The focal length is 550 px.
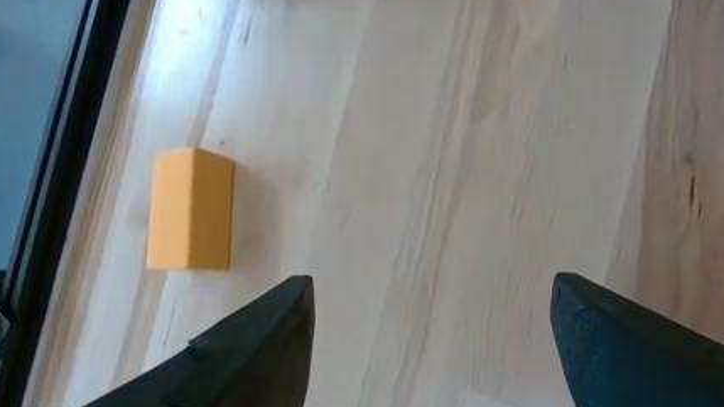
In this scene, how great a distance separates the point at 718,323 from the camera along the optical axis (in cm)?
18.2

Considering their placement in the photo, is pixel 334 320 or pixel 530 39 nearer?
pixel 530 39

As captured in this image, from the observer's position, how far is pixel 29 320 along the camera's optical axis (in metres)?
0.357

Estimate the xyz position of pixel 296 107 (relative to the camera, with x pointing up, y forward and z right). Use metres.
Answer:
(0.050, 0.285, -0.034)

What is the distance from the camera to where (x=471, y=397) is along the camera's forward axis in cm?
22.0

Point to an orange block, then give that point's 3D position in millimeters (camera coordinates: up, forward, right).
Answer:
[191,210], at (-3, 273, -83)

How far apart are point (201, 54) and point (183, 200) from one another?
0.098 meters

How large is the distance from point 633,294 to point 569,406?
4.9cm

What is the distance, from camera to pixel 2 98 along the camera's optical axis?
7.283 feet

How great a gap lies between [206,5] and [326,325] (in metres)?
0.203

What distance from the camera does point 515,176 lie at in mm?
224

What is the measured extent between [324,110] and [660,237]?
163mm

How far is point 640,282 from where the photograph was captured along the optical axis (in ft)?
0.643

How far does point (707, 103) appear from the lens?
0.634 feet

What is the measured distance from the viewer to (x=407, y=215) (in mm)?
246

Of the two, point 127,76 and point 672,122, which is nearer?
point 672,122

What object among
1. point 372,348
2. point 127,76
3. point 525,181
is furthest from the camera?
point 127,76

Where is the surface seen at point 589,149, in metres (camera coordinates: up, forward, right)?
(0.021, 0.211, 0.090)
